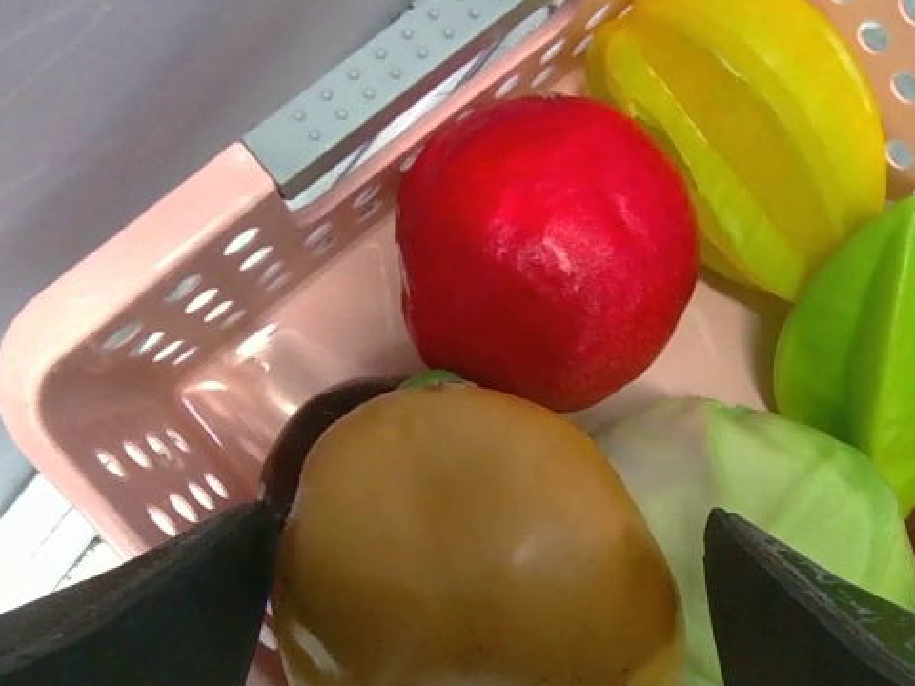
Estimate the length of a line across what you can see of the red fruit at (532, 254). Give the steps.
Physical size ≈ 6.7 cm
Opposite edges: (402, 262), (697, 245)
Size in the image = √((697 - 402)² + (262 - 245)²) = 295 px
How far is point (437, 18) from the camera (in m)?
0.15
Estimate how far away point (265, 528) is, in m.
0.15
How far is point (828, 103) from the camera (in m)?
0.20
